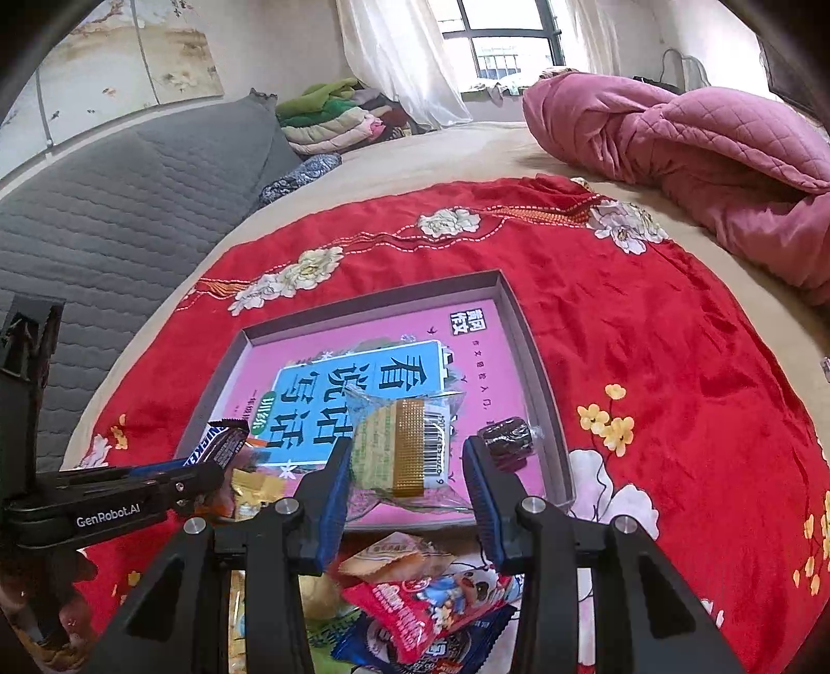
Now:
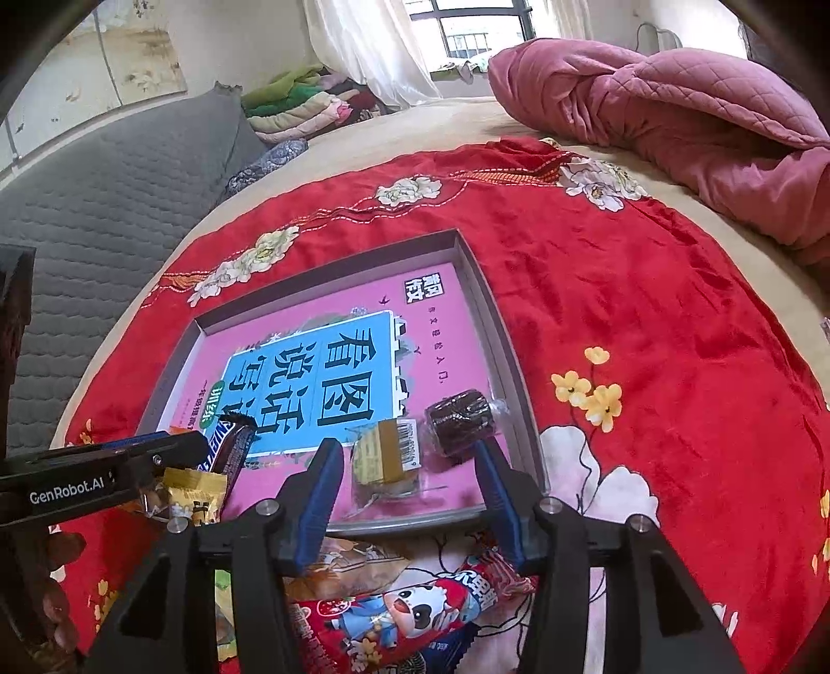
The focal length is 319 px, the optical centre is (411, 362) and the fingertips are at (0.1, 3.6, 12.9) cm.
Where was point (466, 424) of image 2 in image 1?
[511, 445]
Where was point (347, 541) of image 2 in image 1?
[413, 537]
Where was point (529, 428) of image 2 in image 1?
[561, 452]
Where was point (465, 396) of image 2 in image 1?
[510, 422]
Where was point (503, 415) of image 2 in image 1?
[539, 439]
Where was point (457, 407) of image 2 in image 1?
[504, 430]
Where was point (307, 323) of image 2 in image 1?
[359, 345]
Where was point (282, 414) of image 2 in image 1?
[339, 427]
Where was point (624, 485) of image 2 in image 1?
[632, 499]
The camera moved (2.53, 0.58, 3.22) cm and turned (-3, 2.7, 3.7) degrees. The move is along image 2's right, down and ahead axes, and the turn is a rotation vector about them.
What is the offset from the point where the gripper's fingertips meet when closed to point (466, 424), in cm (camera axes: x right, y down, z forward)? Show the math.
In image 1: (511, 445)
Lens distortion: too large to triangulate
Depth by eye ≈ 14.3 cm
Right of the camera = (x - centre x) × depth / focal length = (466 - 411) × 14.3 / 319 = 2.5 cm
Down from the camera = (y - centre y) × depth / focal length = (424 - 362) × 14.3 / 319 = 2.8 cm
From the fingertips = (right, down, depth) - fingertips = (2.5, 2.8, 14.3) - (0.1, 3.6, 12.9) = (2.4, -0.8, 1.4) cm
Would closing now pinch that exact spot? no
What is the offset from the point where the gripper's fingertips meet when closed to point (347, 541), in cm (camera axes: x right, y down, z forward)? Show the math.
In image 1: (413, 537)
Lens distortion: too large to triangulate
Depth by eye ≈ 11.0 cm
Right of the camera ≈ -2.5 cm
Down from the camera ≈ 7.1 cm
From the fingertips = (right, down, depth) - fingertips = (-2.5, 7.1, 11.0) - (0.1, 3.6, 12.9) = (-2.6, 3.5, -1.9) cm
Would closing now pinch that exact spot? no
